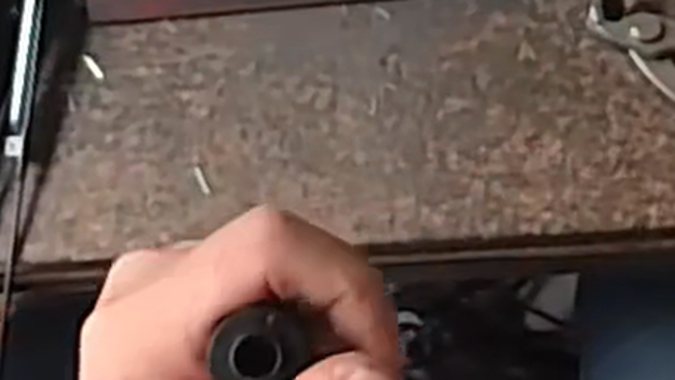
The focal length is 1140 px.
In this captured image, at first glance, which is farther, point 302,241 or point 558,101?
point 558,101

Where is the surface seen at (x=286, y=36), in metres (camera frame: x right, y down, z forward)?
(-0.022, -0.069, 0.512)

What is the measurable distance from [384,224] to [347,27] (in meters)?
0.093

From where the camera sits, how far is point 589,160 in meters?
0.483

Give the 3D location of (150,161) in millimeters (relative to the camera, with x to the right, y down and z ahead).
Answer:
(-80, -12, 501)

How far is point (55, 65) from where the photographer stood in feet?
1.679

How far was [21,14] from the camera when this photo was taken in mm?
502

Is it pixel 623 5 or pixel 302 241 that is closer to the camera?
pixel 302 241

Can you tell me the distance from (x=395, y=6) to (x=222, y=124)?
9.3 centimetres

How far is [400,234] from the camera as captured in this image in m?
0.484

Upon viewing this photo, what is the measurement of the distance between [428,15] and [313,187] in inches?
3.71

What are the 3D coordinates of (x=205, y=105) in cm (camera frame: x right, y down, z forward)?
(-5.7, -3.7, 50.6)

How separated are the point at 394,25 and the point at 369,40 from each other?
0.044 feet

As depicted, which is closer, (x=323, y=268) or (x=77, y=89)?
(x=323, y=268)

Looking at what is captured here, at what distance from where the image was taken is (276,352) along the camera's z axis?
0.221 m

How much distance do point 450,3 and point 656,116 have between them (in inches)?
4.12

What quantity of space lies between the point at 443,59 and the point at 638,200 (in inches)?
4.18

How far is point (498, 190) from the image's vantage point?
19.05 inches

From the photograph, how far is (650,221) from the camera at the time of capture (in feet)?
1.555

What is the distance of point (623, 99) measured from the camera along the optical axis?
491 mm

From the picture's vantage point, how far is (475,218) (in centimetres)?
48.1
